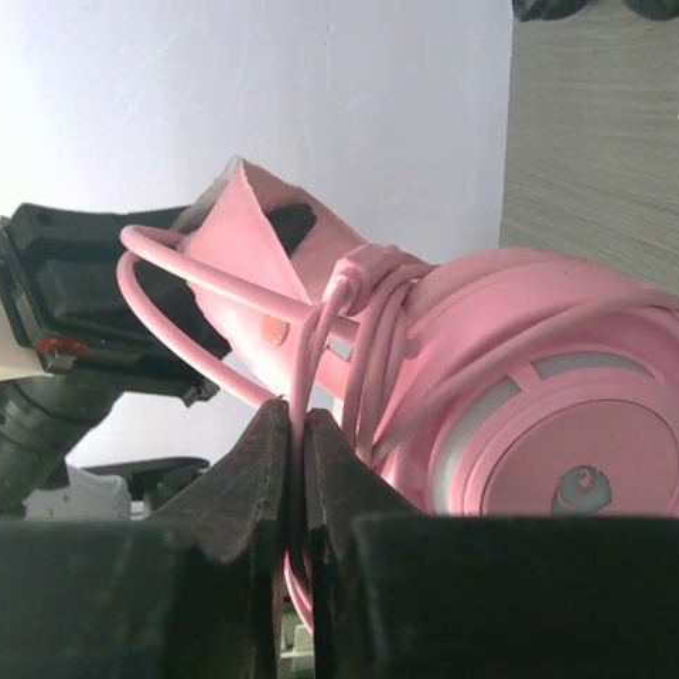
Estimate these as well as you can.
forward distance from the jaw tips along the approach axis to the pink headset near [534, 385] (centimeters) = 0.5
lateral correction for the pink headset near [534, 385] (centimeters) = 5.7 right
